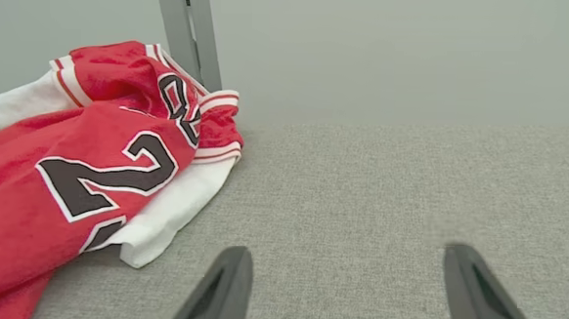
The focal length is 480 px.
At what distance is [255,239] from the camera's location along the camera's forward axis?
11.28 inches

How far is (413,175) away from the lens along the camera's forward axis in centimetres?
34.9

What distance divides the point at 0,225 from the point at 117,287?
64 millimetres

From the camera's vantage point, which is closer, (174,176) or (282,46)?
(174,176)

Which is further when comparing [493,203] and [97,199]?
[493,203]

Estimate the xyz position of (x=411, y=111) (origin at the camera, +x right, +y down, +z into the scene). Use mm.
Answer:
(208, -78, 795)

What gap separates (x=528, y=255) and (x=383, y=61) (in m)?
0.548

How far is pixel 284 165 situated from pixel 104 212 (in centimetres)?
14.0

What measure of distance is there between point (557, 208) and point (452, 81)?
1.638ft

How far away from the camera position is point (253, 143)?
41.1 centimetres

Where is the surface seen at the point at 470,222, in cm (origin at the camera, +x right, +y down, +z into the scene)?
(11.6, 3.9, 29.1)

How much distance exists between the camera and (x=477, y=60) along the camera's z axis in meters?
0.747

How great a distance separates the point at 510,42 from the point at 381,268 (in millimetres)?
600

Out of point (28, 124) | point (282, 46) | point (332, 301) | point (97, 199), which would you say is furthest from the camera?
point (282, 46)

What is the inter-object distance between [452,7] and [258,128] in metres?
0.432

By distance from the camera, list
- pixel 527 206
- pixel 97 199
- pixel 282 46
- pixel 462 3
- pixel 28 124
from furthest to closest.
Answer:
1. pixel 282 46
2. pixel 462 3
3. pixel 28 124
4. pixel 527 206
5. pixel 97 199

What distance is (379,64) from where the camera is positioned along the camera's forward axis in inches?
30.49

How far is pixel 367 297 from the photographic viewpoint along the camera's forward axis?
9.49 inches

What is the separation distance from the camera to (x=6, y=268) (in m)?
0.237

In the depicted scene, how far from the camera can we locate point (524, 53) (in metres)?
0.731

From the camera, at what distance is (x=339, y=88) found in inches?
31.54

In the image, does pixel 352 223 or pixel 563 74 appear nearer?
pixel 352 223

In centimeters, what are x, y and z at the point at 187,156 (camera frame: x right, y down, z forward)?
(-6.4, -0.1, 33.2)
